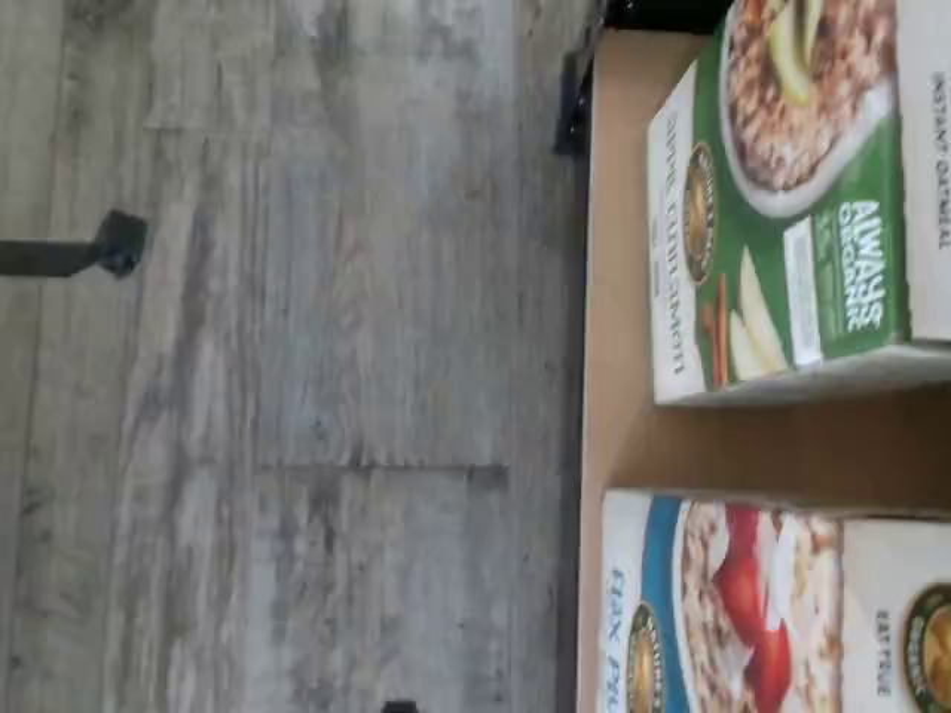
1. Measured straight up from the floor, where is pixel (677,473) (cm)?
8.0
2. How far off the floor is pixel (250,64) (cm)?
0.0
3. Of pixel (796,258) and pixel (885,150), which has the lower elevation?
pixel (796,258)
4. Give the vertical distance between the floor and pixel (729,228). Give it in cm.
19.3
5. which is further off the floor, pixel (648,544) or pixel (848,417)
pixel (648,544)
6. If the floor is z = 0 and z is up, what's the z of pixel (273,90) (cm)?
0.0
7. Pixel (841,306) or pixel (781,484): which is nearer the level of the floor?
pixel (781,484)
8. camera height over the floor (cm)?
46.9
